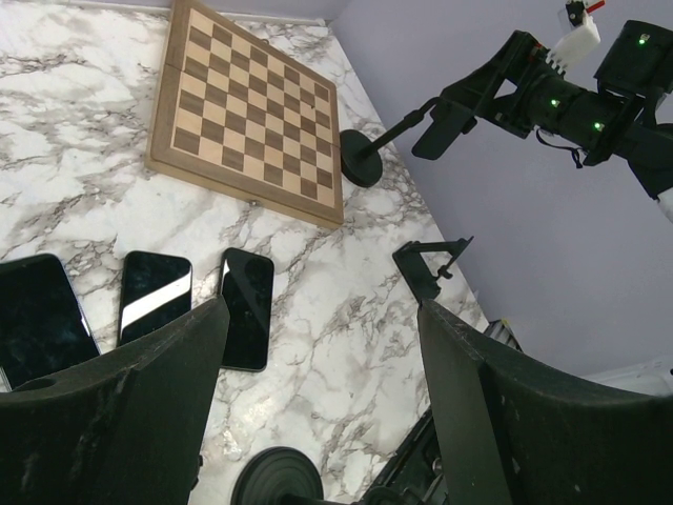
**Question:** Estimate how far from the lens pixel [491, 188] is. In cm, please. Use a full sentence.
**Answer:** From the lens, pixel [491, 188] is about 81 cm away.

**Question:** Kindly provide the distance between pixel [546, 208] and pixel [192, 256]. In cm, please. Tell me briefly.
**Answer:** Straight-line distance, pixel [546, 208] to pixel [192, 256]: 63 cm.

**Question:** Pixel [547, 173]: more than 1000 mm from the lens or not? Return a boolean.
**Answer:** false

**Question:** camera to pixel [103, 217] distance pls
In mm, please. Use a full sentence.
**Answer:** Pixel [103, 217] is at a depth of 432 mm.

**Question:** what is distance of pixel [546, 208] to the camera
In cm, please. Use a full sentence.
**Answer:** Seen from the camera, pixel [546, 208] lies at a depth of 77 cm.

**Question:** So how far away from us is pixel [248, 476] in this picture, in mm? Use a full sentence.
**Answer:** From the viewpoint of this photo, pixel [248, 476] is 433 mm away.

